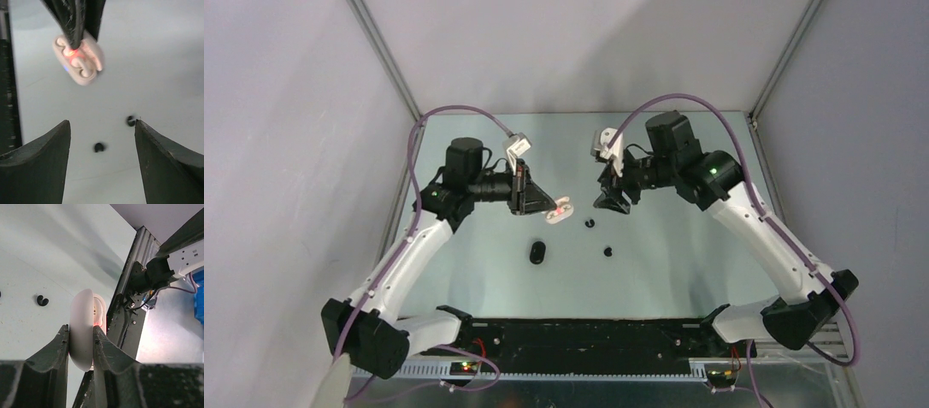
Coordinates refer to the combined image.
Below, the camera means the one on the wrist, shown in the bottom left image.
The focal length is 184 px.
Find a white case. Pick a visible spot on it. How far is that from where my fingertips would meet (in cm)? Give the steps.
Where the fingertips would meet: pixel (82, 329), depth ~ 14.9 cm
White case: pixel (81, 332), depth ~ 13.6 cm
Forward = object depth - fingertip depth = 13.6 - 14.9 = -1.3 cm
Right of the fingertips ~ 0.0 cm
Down from the fingertips ~ 0.0 cm
Total distance = sqrt(forward**2 + right**2 + down**2) = sqrt((-1.3)**2 + 0.0**2 + 0.0**2) = 1.3 cm
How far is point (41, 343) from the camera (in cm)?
39.8
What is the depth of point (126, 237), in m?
0.686
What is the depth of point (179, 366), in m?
0.034
